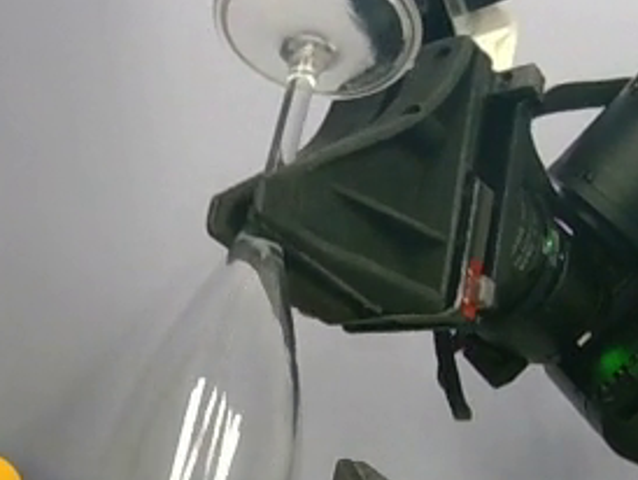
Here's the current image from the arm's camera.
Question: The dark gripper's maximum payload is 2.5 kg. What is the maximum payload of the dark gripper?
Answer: 2.5 kg

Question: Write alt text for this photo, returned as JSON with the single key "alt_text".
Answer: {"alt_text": "A dark robotic gripper at the stem of a clear wine glass against a pale grey background"}

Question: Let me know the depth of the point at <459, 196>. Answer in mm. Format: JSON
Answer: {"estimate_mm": 318}

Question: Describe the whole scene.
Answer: A dark robot gripper is at the stem of a clear, stemmed glass, with the round foot at the top of the image and the bowl at the bottom. The background is a plain pale grey surface. A bit of something orange-yellow shows in the bottom-left corner.

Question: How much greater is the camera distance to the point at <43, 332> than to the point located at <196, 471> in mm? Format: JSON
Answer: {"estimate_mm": 637}

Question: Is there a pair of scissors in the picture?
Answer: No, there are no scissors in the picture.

